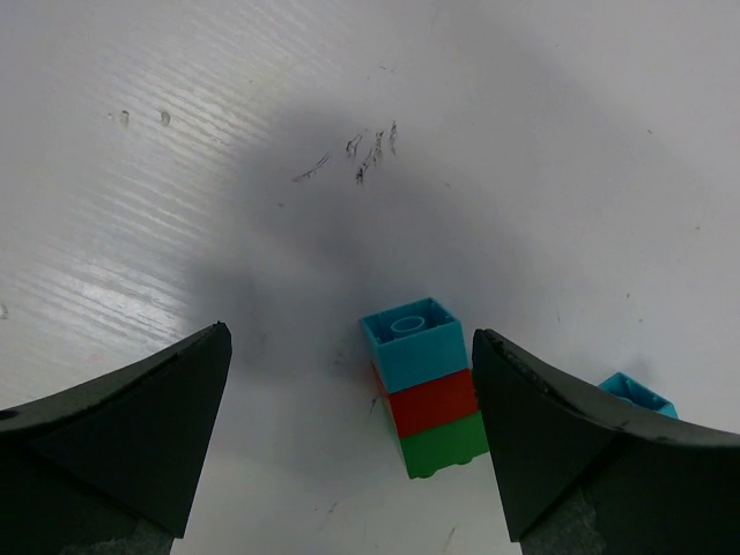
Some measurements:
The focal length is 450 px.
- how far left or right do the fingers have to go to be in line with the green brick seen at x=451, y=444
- 3.8 centimeters to the right
